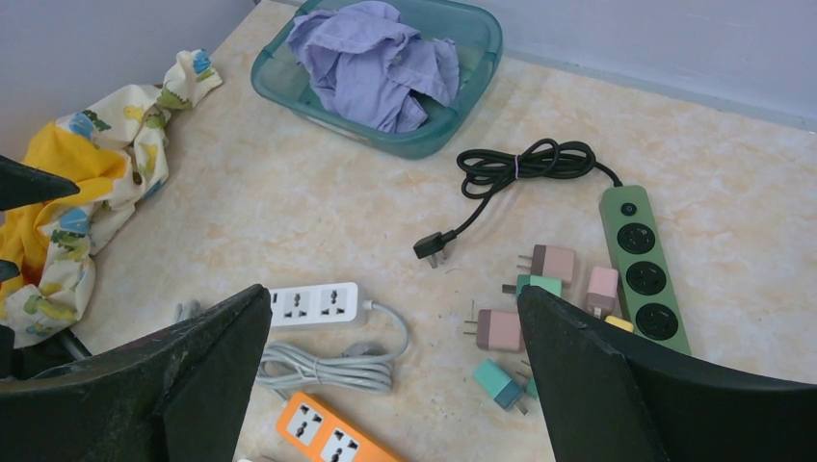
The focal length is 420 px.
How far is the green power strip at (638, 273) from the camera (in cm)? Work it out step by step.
True size: about 4.9 cm
Endpoints: (619, 279), (666, 266)
Size in pixels = sqrt((666 - 619)^2 + (279 - 266)^2) = 49 px
Distance from the camera = focal length * true size / size in pixels = 420 * 4.9 / 49 = 42.0 cm
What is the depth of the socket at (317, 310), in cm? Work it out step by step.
True size: about 5.3 cm
Endpoints: (316, 285), (319, 328)
Size in pixels = sqrt((319 - 316)^2 + (328 - 285)^2) = 43 px
Distance from the camera = focal length * true size / size in pixels = 420 * 5.3 / 43 = 51.8 cm
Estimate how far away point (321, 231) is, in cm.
58.8
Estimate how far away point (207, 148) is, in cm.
72.4
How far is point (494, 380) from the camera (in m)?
0.41
